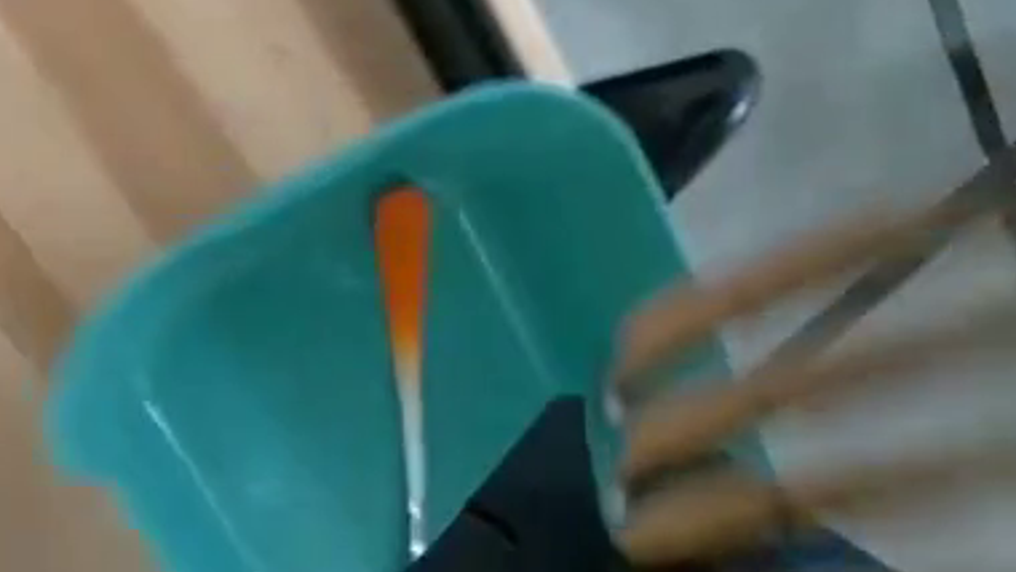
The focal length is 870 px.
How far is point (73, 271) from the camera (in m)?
0.233
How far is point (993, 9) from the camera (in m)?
1.560
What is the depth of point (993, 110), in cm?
160.7
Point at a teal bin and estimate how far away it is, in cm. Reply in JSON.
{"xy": [225, 418], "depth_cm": 25.0}
